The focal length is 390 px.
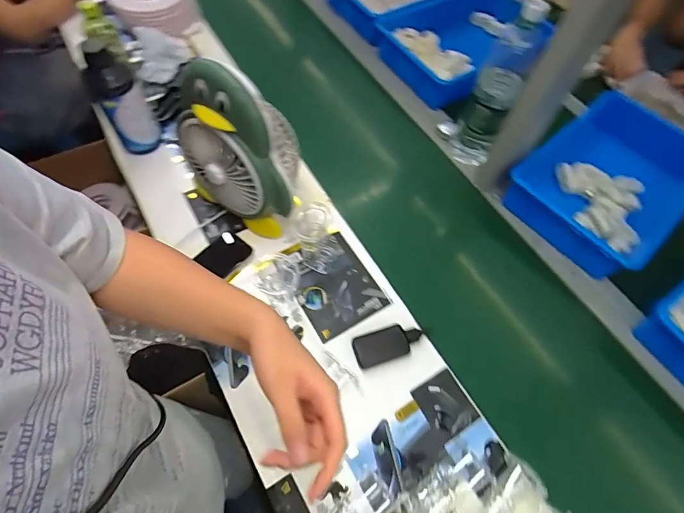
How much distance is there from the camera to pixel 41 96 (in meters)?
1.307

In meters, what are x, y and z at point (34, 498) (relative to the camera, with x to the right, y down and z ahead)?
(-0.163, 0.128, 0.204)

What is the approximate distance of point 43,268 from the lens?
0.291 m

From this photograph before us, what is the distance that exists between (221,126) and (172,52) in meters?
0.566

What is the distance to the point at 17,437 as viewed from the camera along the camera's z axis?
0.211m

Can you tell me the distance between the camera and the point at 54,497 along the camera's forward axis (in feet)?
0.700

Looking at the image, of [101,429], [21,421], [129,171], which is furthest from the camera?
[129,171]

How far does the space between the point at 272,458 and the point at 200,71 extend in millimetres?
504

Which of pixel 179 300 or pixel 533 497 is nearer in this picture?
pixel 179 300

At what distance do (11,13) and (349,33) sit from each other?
85.9 cm

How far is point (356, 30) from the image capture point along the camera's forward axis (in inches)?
41.64

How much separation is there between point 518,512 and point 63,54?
1726mm

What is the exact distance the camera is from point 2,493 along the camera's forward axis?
0.192 meters

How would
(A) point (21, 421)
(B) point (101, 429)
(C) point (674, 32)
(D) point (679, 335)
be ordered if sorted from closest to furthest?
(A) point (21, 421)
(B) point (101, 429)
(D) point (679, 335)
(C) point (674, 32)

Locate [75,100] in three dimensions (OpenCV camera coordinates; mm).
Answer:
(-931, -542, 1348)

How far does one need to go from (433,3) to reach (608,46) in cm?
44.5

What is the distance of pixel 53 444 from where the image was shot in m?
0.225

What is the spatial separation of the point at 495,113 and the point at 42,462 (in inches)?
30.82

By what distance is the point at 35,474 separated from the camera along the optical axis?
210 mm

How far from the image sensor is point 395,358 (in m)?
0.638

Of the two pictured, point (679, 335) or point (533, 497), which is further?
point (679, 335)

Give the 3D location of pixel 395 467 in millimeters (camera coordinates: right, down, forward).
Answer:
(79, 317, 578)

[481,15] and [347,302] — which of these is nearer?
[347,302]
